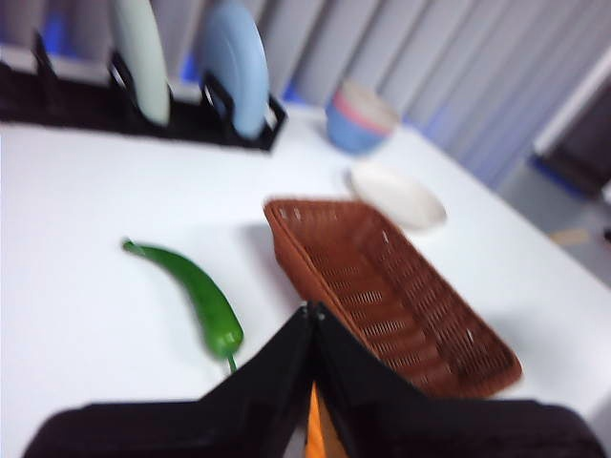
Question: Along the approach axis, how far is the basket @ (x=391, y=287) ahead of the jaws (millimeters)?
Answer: 362 millimeters

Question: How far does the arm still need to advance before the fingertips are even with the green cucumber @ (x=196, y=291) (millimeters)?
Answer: 239 millimeters

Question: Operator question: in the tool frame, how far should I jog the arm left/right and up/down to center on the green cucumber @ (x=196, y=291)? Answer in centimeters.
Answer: left 10.7 centimeters and down 12.2 centimeters

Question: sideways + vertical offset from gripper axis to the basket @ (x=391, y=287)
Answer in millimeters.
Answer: right 98 millimeters and down 183 millimeters

